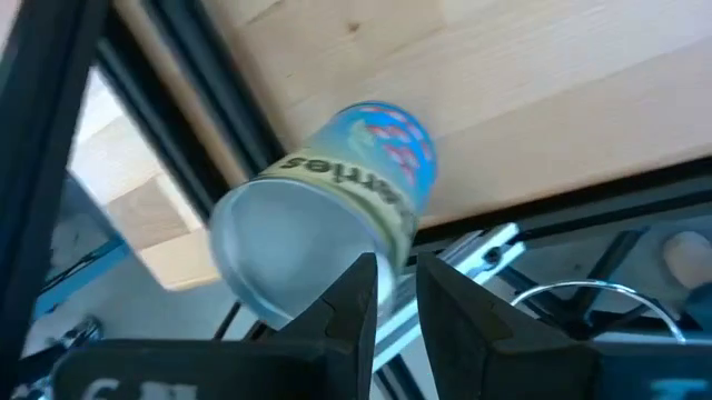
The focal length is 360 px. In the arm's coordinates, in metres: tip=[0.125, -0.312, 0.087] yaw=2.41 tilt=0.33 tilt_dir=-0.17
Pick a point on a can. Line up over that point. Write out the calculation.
Can: pixel (329, 207)
Going straight down, the gripper lands at: (411, 207)
Gap right in the image ≈ -0.026 m
Gap up in the image ≈ 0.008 m
Image right, in the arm's axes = (cos(yaw), sin(yaw)) = (cos(2.41), sin(2.41)) = (-0.744, 0.668)
Image up, in the arm's axes = (-sin(yaw), cos(yaw)) = (-0.668, -0.744)
Move = gap right * image right + gap up * image up = -0.026 * (-0.744, 0.668) + 0.008 * (-0.668, -0.744) = (0.014, -0.023) m
Target = tip + move = (0.125, -0.312) + (0.014, -0.023) = (0.139, -0.335) m
Length of the move = sqrt(0.014^2 + (-0.023)^2) = 0.027 m
Lined up before the move (within 0.02 m)? 0.027 >= 0.02, so no
